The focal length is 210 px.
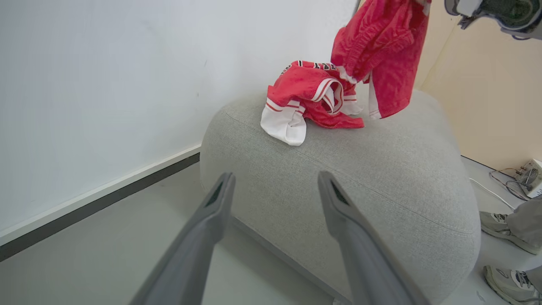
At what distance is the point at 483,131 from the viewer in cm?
128.8

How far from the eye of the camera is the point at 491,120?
124.1cm

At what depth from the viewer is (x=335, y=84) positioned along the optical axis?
38.1cm

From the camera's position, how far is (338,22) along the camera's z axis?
1207 mm

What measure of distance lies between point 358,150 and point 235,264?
393 millimetres

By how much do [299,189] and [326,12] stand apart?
1078 mm

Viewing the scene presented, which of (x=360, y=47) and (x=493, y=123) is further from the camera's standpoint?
(x=493, y=123)

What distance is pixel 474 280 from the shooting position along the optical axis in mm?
599

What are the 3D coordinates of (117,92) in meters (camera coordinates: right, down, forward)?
(-0.342, -0.155, 0.448)

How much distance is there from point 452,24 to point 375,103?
4.386 ft

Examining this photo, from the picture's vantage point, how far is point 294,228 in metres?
0.388

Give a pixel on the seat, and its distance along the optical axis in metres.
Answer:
[360,169], 0.340 metres

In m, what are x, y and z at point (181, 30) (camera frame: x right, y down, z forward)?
(-0.223, -0.325, 0.501)

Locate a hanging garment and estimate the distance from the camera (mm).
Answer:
[381, 51], 302 mm

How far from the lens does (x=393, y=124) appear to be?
0.450 metres

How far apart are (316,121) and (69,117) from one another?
488 millimetres

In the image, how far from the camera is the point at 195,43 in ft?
1.801

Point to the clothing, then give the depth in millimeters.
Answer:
(304, 95), 348 millimeters

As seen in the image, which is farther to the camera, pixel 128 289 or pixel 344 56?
pixel 128 289

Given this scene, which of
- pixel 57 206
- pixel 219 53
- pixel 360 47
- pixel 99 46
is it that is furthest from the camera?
pixel 219 53
